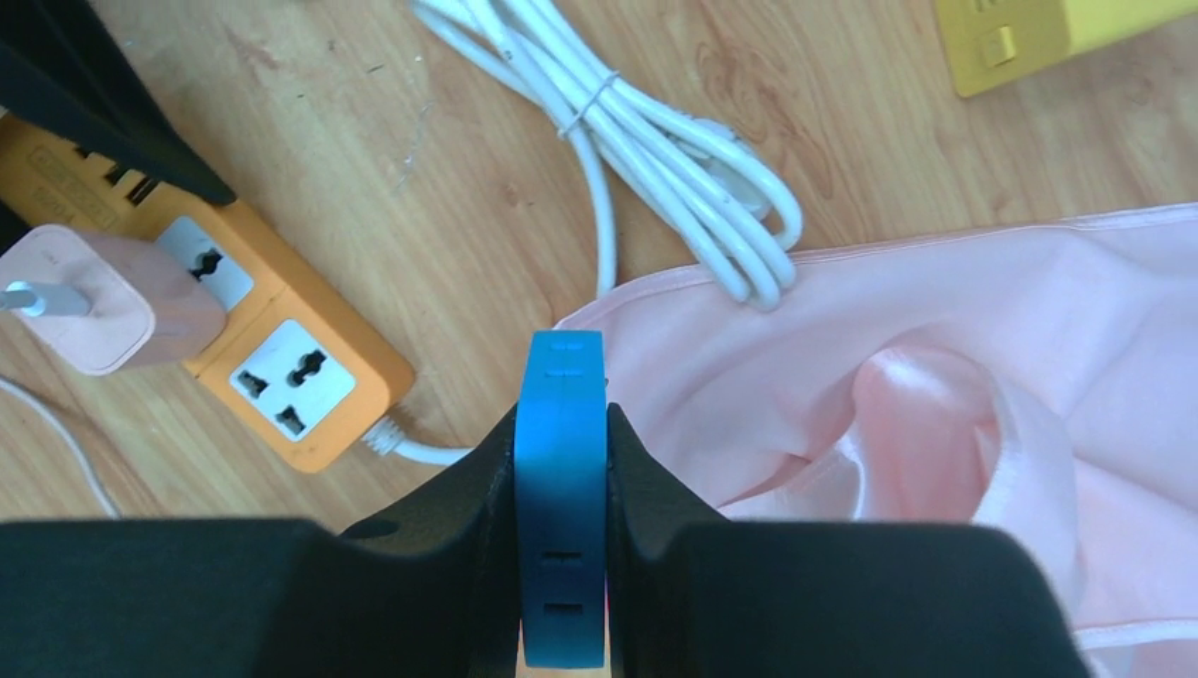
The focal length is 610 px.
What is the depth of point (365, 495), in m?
0.256
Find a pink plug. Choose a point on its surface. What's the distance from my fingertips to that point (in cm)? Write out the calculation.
Where the fingertips would meet: at (569, 415), depth ≈ 14.9 cm
Pink plug: at (110, 302), depth ≈ 17.0 cm
Ahead = object depth - fingertip depth = 17.0 - 14.9 = 2.1 cm
Right of the fingertips ≈ -13.0 cm
Down from the fingertips ≈ -2.9 cm
Distance = √(ahead² + right² + down²) = √(2.1² + (-13.0)² + (-2.9)²) = 13.5 cm
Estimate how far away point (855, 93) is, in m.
0.252
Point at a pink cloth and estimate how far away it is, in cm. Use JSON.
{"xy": [958, 387], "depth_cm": 24.0}
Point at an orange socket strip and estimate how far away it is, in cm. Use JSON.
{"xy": [55, 187], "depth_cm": 20.4}
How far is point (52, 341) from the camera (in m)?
0.169
